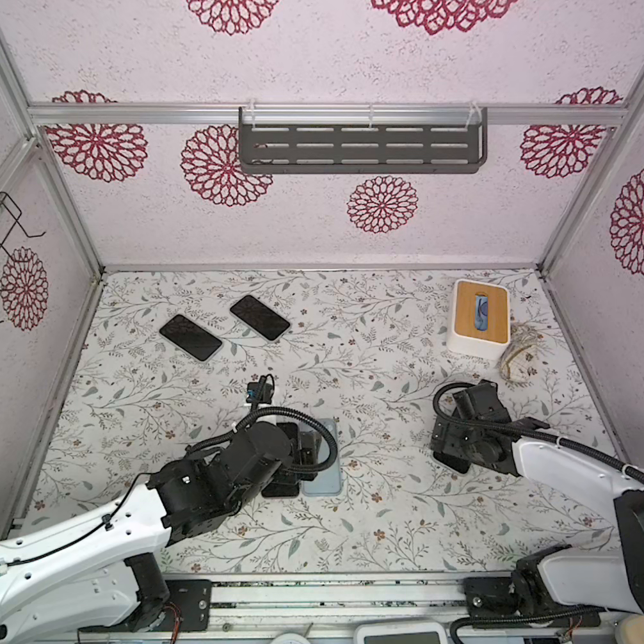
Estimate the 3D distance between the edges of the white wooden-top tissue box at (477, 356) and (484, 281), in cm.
19.2
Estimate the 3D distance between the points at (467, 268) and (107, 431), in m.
0.941
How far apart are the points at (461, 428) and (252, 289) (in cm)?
59.3
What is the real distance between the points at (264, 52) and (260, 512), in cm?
83.3
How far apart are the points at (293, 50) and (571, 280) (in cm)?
87.8
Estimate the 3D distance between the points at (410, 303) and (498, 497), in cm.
47.6
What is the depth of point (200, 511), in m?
0.541
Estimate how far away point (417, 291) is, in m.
1.190
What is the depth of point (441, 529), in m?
0.837
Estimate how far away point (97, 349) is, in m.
1.081
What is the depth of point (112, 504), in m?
0.513
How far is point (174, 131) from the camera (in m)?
0.989
